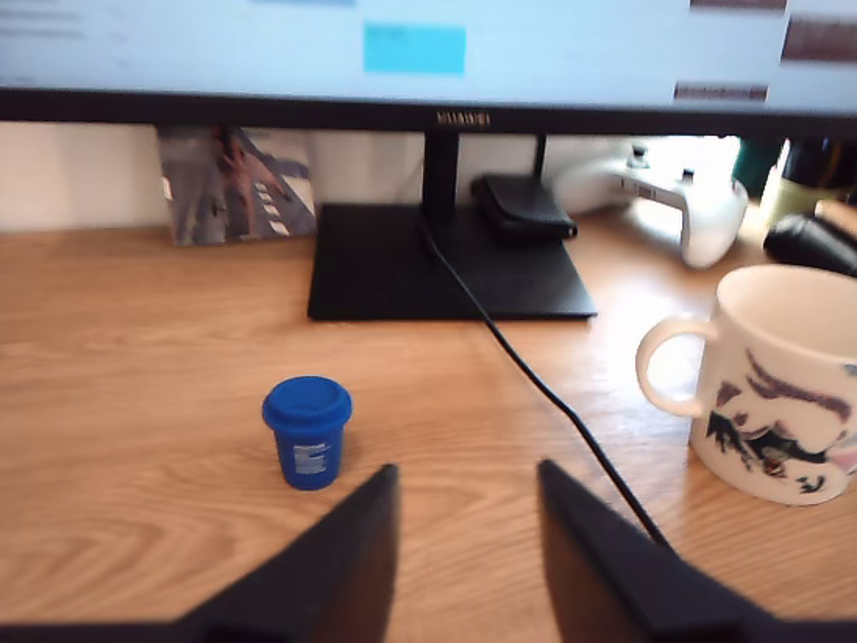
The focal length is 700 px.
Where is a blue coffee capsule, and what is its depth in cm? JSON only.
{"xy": [306, 433], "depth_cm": 27.2}
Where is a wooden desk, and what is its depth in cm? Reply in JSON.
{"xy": [89, 417], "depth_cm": 33.2}
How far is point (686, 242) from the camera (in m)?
0.513
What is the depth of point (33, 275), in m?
0.454
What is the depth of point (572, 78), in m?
0.400
